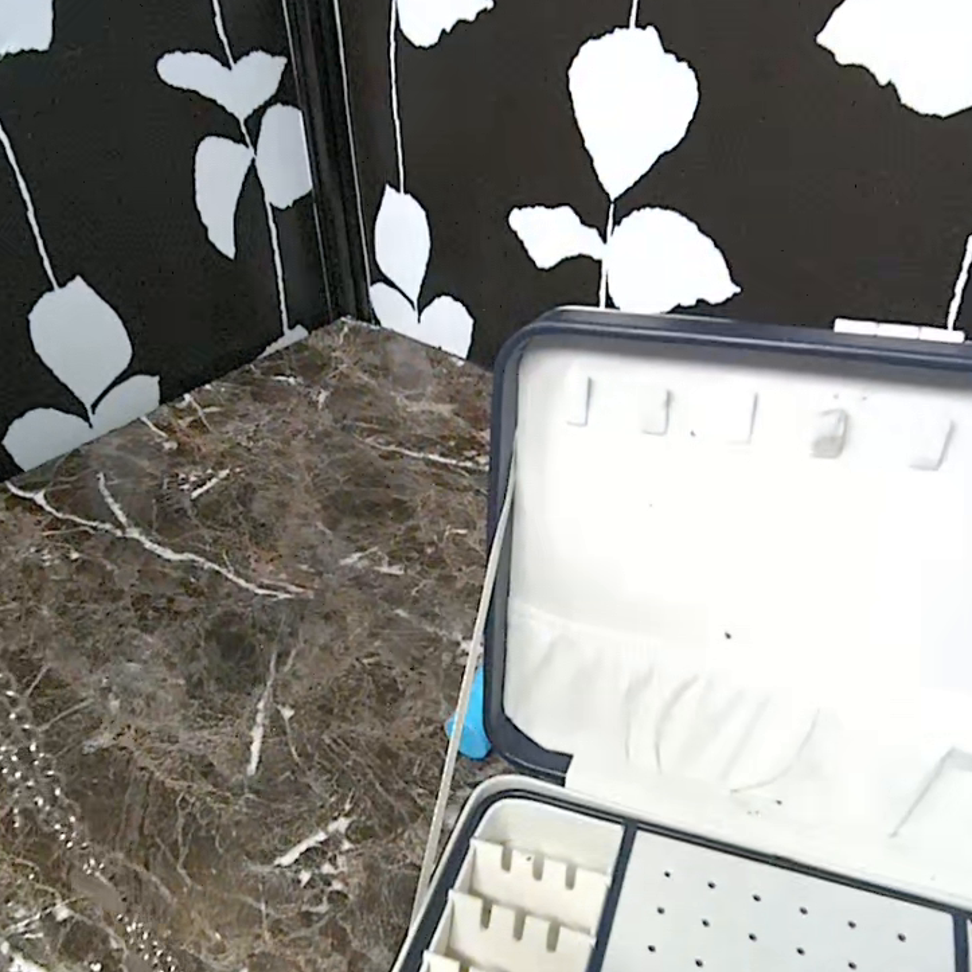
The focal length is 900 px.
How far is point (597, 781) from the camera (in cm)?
33.9
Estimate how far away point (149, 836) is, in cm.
42.9
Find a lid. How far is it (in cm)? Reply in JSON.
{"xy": [926, 611], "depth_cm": 27.5}
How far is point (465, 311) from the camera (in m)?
0.79
